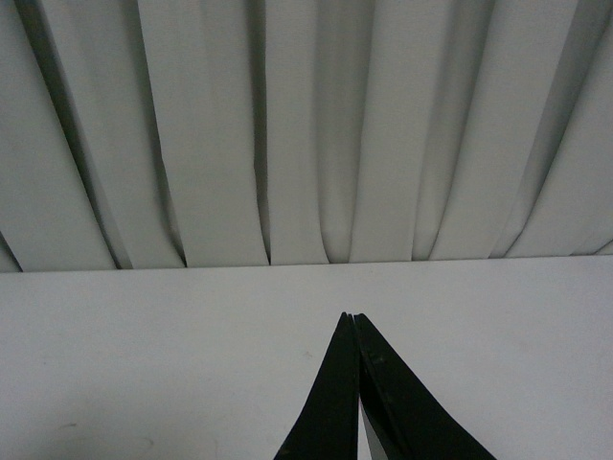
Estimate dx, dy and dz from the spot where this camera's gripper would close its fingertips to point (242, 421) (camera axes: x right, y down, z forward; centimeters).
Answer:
(-7.0, 15.8, 26.7)

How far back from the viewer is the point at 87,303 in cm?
51.4

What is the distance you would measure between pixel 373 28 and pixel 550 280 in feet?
1.430

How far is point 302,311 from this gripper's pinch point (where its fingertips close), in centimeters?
40.8

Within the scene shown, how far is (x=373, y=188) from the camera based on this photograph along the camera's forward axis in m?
0.496

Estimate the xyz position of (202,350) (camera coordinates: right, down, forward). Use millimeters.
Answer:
(-122, 136, 446)

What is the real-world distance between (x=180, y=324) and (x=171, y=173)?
0.189 metres

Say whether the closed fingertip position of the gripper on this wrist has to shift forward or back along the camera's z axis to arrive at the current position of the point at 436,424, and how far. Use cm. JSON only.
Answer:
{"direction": "back", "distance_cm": 3.8}

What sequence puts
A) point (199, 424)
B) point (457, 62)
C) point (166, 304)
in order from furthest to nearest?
point (166, 304)
point (457, 62)
point (199, 424)

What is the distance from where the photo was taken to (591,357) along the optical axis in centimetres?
43.8

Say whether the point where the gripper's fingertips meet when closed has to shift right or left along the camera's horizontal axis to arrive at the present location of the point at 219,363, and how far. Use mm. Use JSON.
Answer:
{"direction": "left", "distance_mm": 106}

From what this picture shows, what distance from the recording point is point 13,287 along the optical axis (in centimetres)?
54.2

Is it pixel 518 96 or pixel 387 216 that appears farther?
pixel 387 216

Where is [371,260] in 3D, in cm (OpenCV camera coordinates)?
(9.9, 3.9, 58.6)

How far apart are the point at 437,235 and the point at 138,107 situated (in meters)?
0.432

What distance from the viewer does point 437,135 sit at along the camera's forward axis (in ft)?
1.567

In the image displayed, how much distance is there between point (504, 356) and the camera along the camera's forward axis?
0.440m

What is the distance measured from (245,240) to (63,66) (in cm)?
29.0

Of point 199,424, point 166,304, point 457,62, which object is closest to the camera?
point 199,424

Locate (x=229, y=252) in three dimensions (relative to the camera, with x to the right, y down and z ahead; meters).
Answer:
(-0.114, 0.026, 0.560)

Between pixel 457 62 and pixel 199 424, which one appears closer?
pixel 199 424

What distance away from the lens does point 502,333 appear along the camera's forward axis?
1.536ft

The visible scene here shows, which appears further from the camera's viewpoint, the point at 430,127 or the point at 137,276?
the point at 137,276

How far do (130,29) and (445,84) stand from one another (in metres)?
0.351

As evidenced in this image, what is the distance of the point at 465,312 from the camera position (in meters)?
0.497

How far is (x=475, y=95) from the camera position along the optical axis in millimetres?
437

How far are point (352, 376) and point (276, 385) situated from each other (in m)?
0.355
